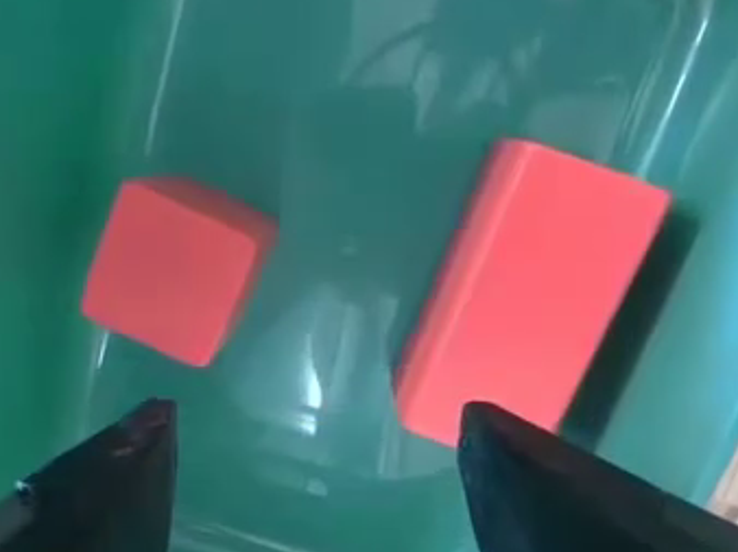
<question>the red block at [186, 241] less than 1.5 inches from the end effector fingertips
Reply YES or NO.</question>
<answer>NO</answer>
